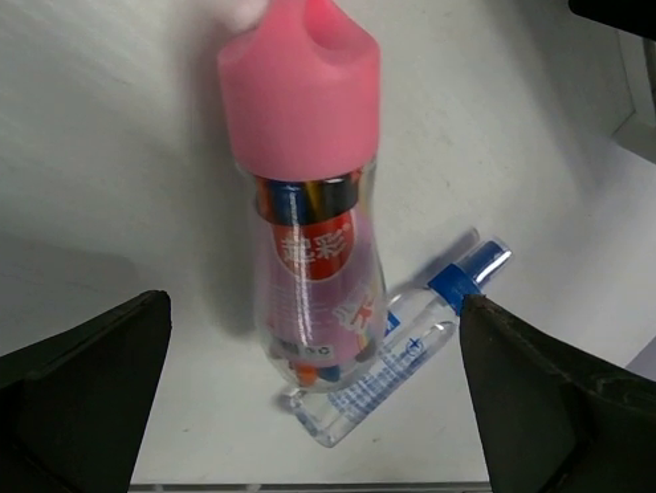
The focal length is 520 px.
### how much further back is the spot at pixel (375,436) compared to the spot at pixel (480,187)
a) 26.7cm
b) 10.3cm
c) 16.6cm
b

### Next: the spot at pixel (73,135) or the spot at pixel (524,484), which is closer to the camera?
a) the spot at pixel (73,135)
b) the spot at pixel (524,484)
b

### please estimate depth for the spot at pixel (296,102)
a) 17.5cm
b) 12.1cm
b

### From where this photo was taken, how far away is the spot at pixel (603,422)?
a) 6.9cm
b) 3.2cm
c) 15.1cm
a

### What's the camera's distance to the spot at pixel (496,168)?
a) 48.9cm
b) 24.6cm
b

